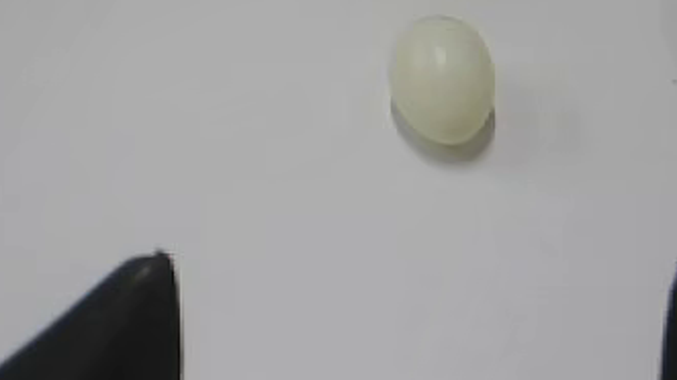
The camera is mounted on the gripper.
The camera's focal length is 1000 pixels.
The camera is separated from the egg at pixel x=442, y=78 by 43.0 cm.
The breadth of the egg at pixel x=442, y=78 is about 4.6 cm.
